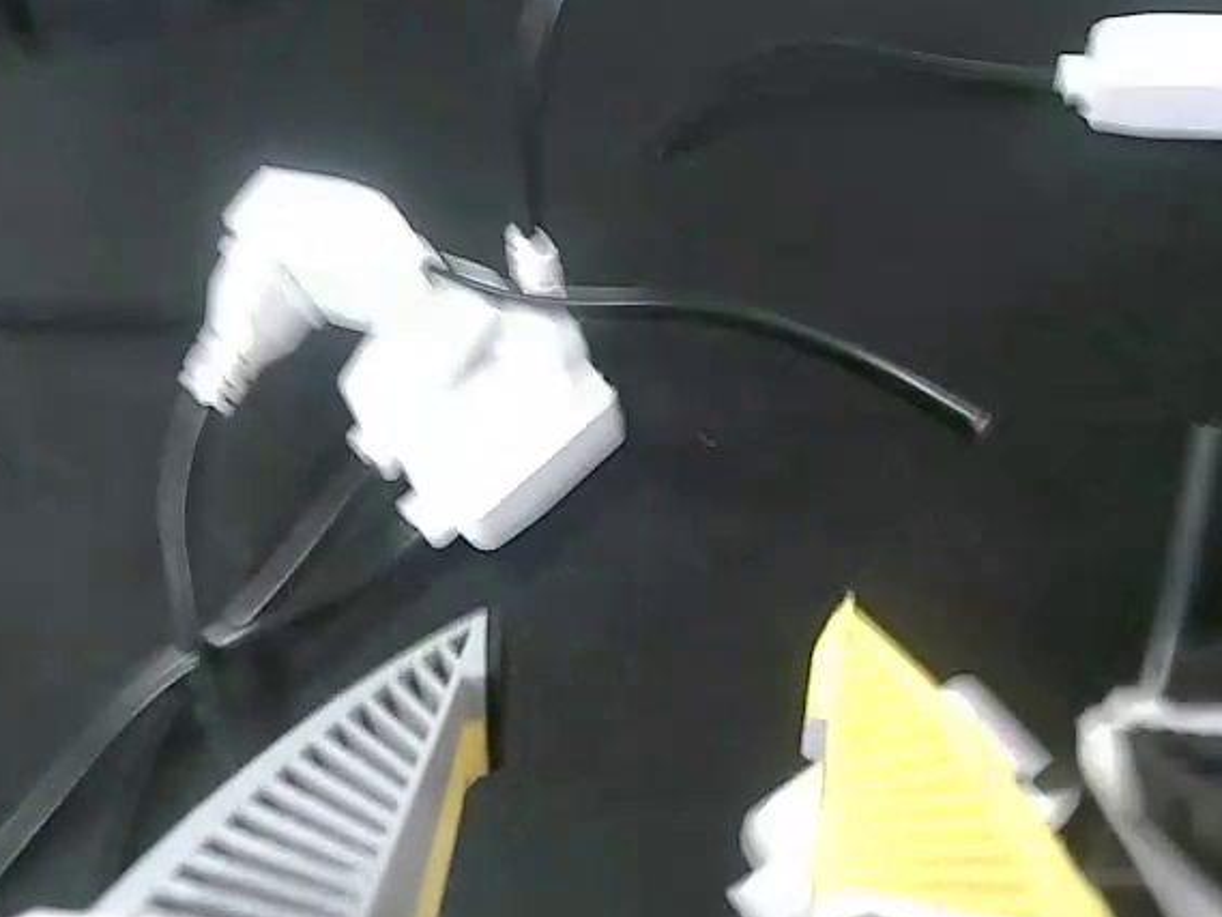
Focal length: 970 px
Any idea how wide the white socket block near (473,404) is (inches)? 2.4 in.
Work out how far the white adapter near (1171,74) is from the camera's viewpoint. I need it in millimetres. 270 mm.
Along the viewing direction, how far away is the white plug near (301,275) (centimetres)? 24.4 cm.
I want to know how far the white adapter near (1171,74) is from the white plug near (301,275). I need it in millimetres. 243 mm.
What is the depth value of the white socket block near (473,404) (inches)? 9.3 in.
